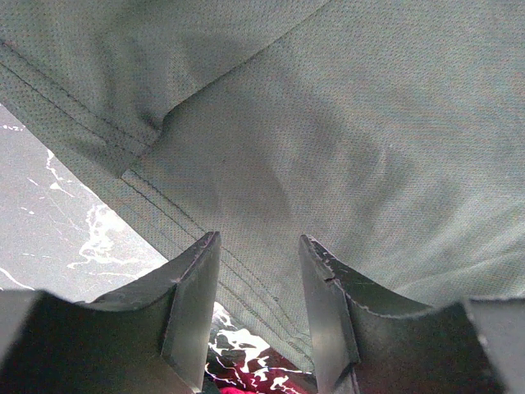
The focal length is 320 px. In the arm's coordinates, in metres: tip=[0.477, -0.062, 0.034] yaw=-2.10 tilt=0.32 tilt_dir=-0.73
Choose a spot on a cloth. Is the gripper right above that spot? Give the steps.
Cloth: at (358, 125)
Spot straight below the gripper: (257, 217)
Error right in the picture ~ 0.042 m
Error up in the picture ~ 0.050 m
Picture right, in the arm's axes = (cos(yaw), sin(yaw)) = (cos(-2.10), sin(-2.10)) = (-0.505, -0.863)
Picture up, in the arm's axes = (-sin(yaw), cos(yaw)) = (0.863, -0.505)
Move = error right * picture right + error up * picture up = 0.042 * (-0.505, -0.863) + 0.050 * (0.863, -0.505) = (0.022, -0.061) m
New position = tip + move = (0.477, -0.062) + (0.022, -0.061) = (0.499, -0.123) m
Distance to move = sqrt(0.022**2 + (-0.061)**2) = 0.065 m
Lined up (within 0.02 m)? 0.065 >= 0.02, so no
